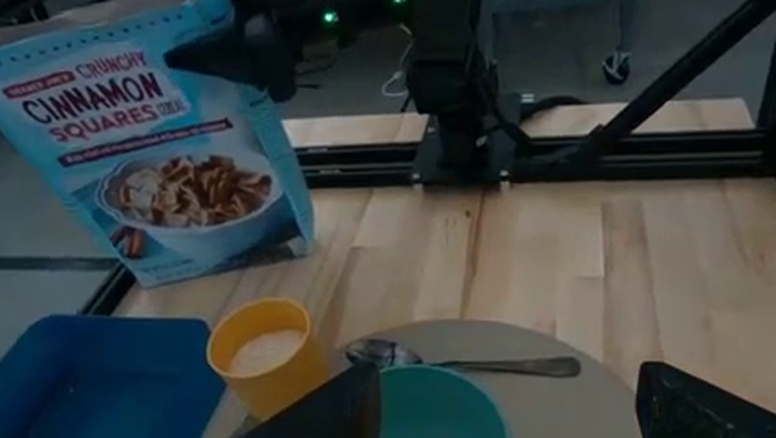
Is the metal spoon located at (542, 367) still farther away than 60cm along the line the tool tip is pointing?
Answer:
No
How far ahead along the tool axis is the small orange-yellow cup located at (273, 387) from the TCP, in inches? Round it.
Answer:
Roughly 12in.
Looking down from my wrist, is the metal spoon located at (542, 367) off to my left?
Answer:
No
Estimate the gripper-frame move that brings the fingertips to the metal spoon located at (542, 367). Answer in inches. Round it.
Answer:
You'd move 2in right, 7in down and 15in forward.
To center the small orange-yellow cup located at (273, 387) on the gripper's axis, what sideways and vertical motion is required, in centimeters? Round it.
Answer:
The gripper should go 15cm left and 16cm down.
